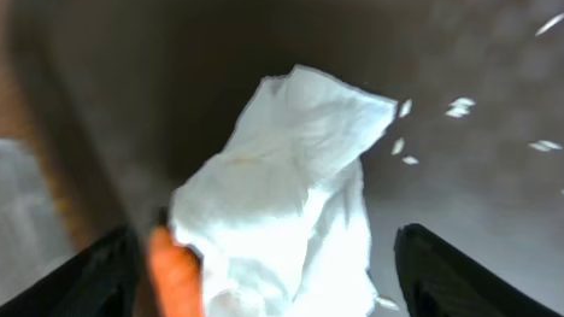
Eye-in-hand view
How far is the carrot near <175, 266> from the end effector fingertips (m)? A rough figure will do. Approx. 0.08 m
